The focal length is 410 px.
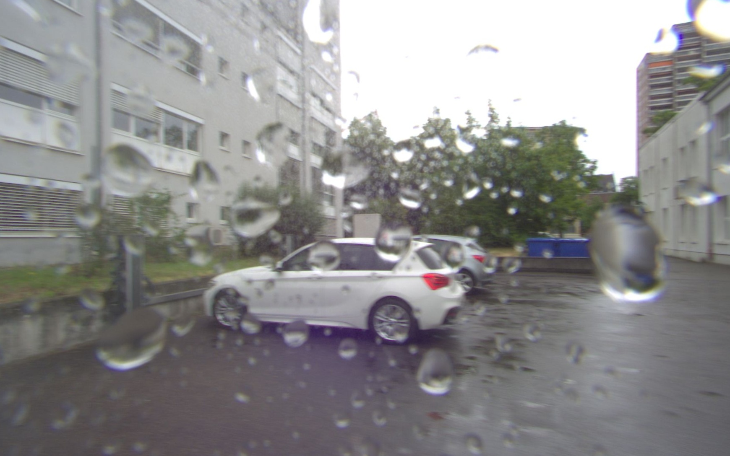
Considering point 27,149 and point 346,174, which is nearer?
point 27,149

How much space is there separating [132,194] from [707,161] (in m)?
27.4

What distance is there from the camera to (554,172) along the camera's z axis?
23755 mm

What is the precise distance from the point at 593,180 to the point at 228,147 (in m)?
46.1

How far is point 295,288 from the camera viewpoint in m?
6.11

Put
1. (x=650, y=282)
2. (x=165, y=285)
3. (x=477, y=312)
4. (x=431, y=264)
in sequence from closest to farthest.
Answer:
(x=431, y=264)
(x=165, y=285)
(x=477, y=312)
(x=650, y=282)

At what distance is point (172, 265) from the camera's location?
407 inches

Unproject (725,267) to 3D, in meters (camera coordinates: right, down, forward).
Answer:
(16.90, 1.80, 19.52)

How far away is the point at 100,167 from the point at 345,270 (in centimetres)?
970

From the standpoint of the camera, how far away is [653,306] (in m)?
8.99

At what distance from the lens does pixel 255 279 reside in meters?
6.36

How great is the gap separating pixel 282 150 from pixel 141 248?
1706 cm

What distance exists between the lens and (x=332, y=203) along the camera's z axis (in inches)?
1207

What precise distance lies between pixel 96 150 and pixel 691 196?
98.7 ft

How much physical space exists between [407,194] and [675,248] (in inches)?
888

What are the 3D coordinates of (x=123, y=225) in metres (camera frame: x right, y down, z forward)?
(-4.60, -0.04, 7.82)

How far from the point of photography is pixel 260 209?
12.9 metres

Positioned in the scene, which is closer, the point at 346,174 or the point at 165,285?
the point at 165,285

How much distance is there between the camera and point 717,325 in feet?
22.7

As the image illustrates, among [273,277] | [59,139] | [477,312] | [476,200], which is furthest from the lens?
[476,200]

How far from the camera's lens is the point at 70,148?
1124 centimetres

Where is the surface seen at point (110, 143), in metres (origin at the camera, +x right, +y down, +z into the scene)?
(-7.58, -2.43, 12.23)

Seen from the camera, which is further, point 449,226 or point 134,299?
point 449,226
